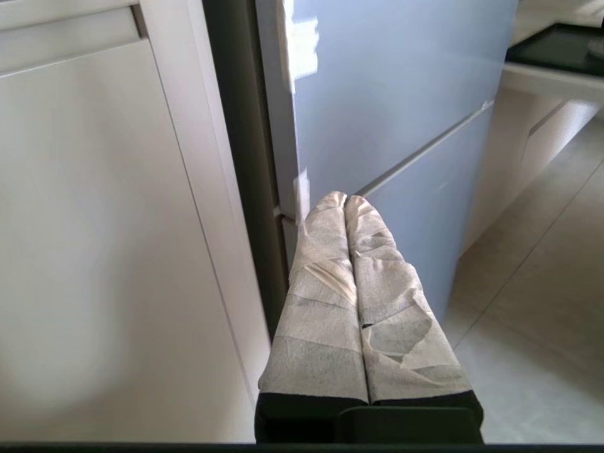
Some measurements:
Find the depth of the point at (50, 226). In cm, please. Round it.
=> 40cm.
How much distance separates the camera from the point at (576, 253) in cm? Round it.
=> 165cm.
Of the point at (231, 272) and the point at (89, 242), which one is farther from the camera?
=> The point at (231, 272).
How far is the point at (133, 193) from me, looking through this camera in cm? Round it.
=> 45cm.
